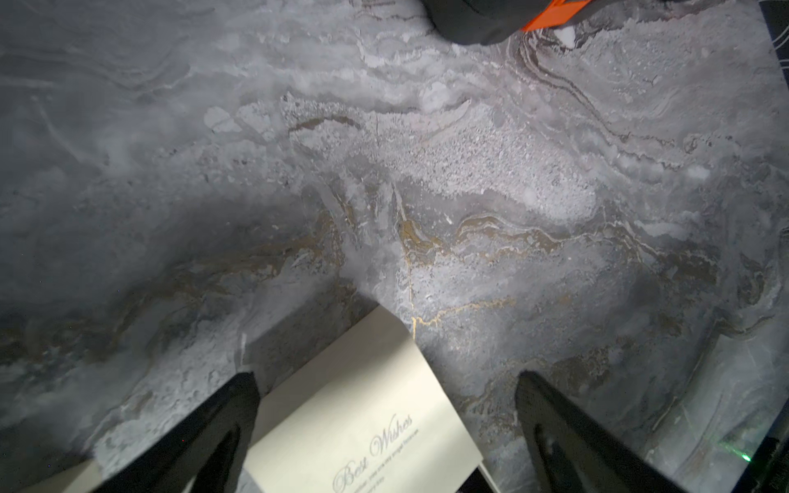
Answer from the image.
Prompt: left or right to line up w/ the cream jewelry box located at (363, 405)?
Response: left

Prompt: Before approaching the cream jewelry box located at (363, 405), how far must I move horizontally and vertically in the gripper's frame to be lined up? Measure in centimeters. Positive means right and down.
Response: [-1.1, 2.7]

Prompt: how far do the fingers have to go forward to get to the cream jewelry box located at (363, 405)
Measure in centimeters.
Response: 1.1

